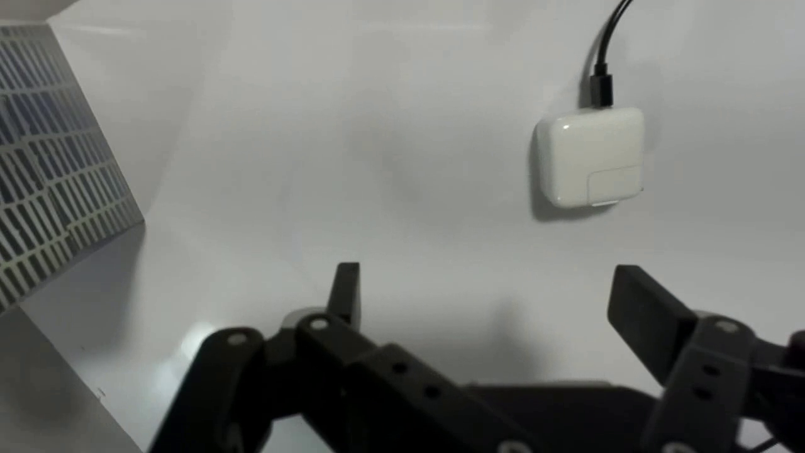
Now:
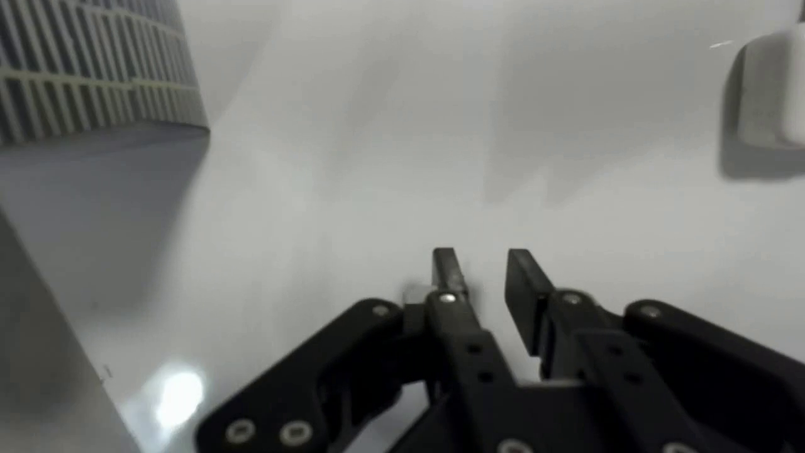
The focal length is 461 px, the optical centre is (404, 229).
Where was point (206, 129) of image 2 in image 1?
[140, 221]
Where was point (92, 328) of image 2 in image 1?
[84, 362]
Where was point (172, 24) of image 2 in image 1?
[96, 161]
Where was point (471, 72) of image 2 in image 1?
[333, 161]
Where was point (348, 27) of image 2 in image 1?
[234, 136]
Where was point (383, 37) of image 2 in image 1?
[262, 141]
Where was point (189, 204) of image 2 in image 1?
[138, 272]
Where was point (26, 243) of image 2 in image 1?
[25, 309]
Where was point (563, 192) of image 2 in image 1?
[417, 241]
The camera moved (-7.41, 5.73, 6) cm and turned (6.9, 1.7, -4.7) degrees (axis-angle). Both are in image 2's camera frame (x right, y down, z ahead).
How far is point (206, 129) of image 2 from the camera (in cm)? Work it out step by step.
In image 1: (140, 221)
Lens distortion: small
With the camera's turn undone = (140, 221) rotated by (-6.9, -1.7, 4.7) degrees = (120, 254)
Parallax in y = 254 − 129 = 125 px
Pixels from centre = 254 − 229 = 25 px
Depth = (focal length × move down − pixels from centre × move ahead) ÷ parallax = (461 × 5.73 − 25 × 6) ÷ 125 = (2641.53 − 150) ÷ 125 = 2491.53 ÷ 125 = 19.9 cm
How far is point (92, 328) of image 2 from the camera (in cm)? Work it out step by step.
In image 1: (84, 362)
Lens distortion: small
With the camera's turn undone = (84, 362) rotated by (-6.9, -1.7, 4.7) degrees = (37, 399)
Parallax in y = 399 − 328 = 71 px
Pixels from centre = 399 − 229 = 170 px
Depth = (focal length × move down − pixels from centre × move ahead) ÷ parallax = (461 × 5.73 − 170 × 6) ÷ 71 = (2641.53 − 1020) ÷ 71 = 1621.53 ÷ 71 = 22.8 cm
